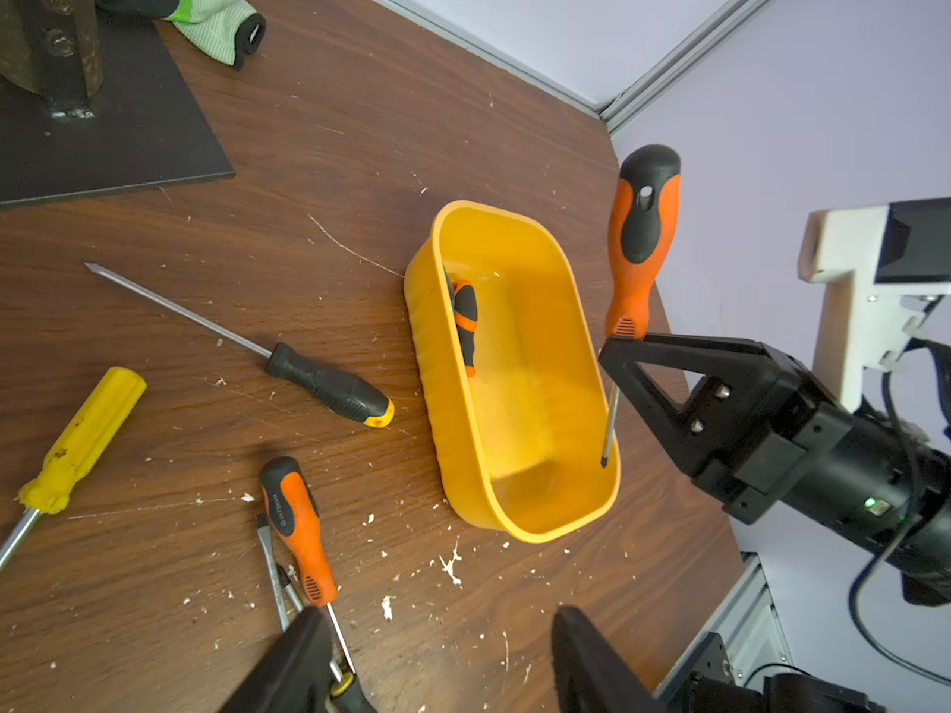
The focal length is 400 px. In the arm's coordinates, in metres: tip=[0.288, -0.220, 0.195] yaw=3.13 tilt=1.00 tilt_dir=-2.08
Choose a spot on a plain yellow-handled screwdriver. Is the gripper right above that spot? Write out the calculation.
Plain yellow-handled screwdriver: at (85, 439)
Where the gripper would land: (254, 574)
Offset right in the image ~ -0.088 m
Offset up in the image ~ 0.058 m
Image right, in the arm's axes = (cos(yaw), sin(yaw)) = (cos(3.13), sin(3.13)) = (-1.000, 0.012)
Image up, in the arm's axes = (-sin(yaw), cos(yaw)) = (-0.012, -1.000)
Move = offset right * image right + offset up * image up = -0.088 * (-1.000, 0.012) + 0.058 * (-0.012, -1.000) = (0.087, -0.059) m
New position = tip + move = (0.288, -0.220) + (0.087, -0.059) = (0.375, -0.279) m
Distance to move = sqrt(0.087**2 + (-0.059)**2) = 0.105 m
Lined up (within 0.02 m)? 0.105 >= 0.02, so no
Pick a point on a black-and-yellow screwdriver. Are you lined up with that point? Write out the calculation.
Black-and-yellow screwdriver: at (350, 397)
Where the gripper would land: (254, 574)
Offset right in the image ~ 0.039 m
Offset up in the image ~ 0.099 m
Image right, in the arm's axes = (cos(yaw), sin(yaw)) = (cos(3.13), sin(3.13)) = (-1.000, 0.012)
Image up, in the arm's axes = (-sin(yaw), cos(yaw)) = (-0.012, -1.000)
Move = offset right * image right + offset up * image up = 0.039 * (-1.000, 0.012) + 0.099 * (-0.012, -1.000) = (-0.040, -0.099) m
New position = tip + move = (0.288, -0.220) + (-0.040, -0.099) = (0.248, -0.319) m
Distance to move = sqrt((-0.040)**2 + (-0.099)**2) = 0.107 m
Lined up (within 0.02 m)? 0.107 >= 0.02, so no
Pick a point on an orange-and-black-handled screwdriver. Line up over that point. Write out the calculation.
Orange-and-black-handled screwdriver: at (644, 216)
Where the gripper would land: (254, 574)
Offset right in the image ~ 0.116 m
Offset up in the image ~ 0.157 m
Image right, in the arm's axes = (cos(yaw), sin(yaw)) = (cos(3.13), sin(3.13)) = (-1.000, 0.012)
Image up, in the arm's axes = (-sin(yaw), cos(yaw)) = (-0.012, -1.000)
Move = offset right * image right + offset up * image up = 0.116 * (-1.000, 0.012) + 0.157 * (-0.012, -1.000) = (-0.118, -0.156) m
New position = tip + move = (0.288, -0.220) + (-0.118, -0.156) = (0.170, -0.376) m
Distance to move = sqrt((-0.118)**2 + (-0.156)**2) = 0.196 m
Lined up already (within 0.02 m)? 0.196 >= 0.02, so no
